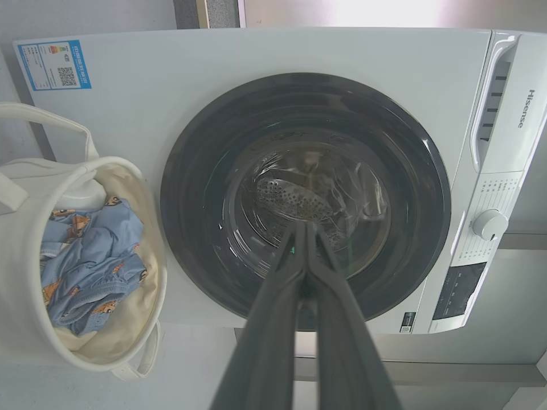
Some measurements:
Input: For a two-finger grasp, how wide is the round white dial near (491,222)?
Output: 5.2 centimetres
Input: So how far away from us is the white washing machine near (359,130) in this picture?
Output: 43.5 centimetres
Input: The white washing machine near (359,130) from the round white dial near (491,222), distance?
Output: 29.0 centimetres
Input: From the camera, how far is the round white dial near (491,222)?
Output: 48.9 centimetres
